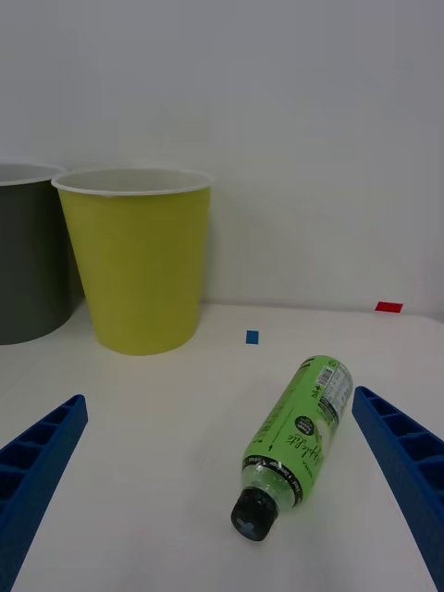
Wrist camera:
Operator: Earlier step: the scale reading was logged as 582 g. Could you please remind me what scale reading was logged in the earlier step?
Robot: The logged scale reading was 582 g.
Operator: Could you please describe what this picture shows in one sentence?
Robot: A green bottle with a black cap lies on a white surface between two blue gripper fingers, with a yellow-green bin and a dark bin standing behind it.
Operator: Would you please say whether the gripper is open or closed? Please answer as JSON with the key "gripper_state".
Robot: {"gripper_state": "open"}
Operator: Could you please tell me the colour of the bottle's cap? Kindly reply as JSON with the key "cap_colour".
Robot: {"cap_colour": "black"}
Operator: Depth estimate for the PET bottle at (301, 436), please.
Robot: 31.1 cm
